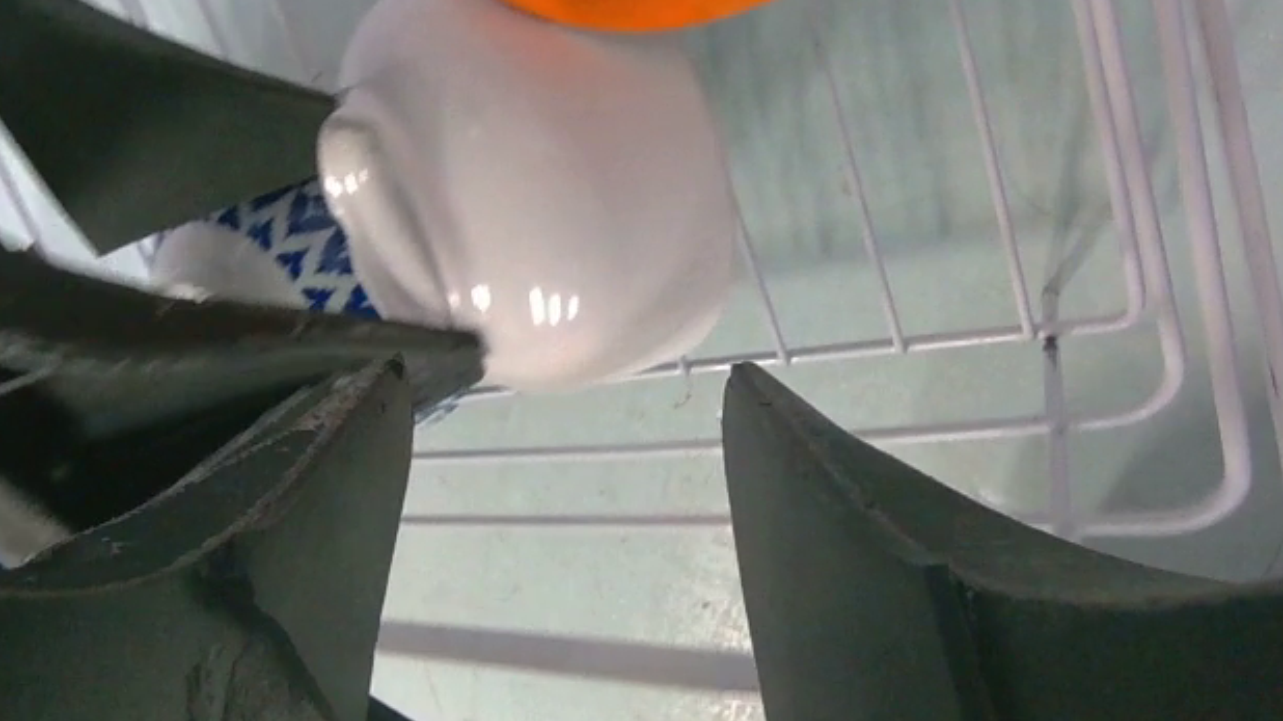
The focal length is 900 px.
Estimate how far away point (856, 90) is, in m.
0.223
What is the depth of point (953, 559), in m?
0.069
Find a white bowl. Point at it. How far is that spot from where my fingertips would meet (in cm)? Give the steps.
Where the fingertips would meet: at (564, 378), depth ≈ 14.9 cm
White bowl: at (520, 156), depth ≈ 17.1 cm
Forward = object depth − fingertip depth = 17.1 − 14.9 = 2.2 cm
Right of the fingertips ≈ -0.9 cm
Down from the fingertips ≈ -4.0 cm
Straight-line distance = √(forward² + right² + down²) = √(2.2² + (-0.9)² + (-4.0)²) = 4.7 cm
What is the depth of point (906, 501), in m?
0.087
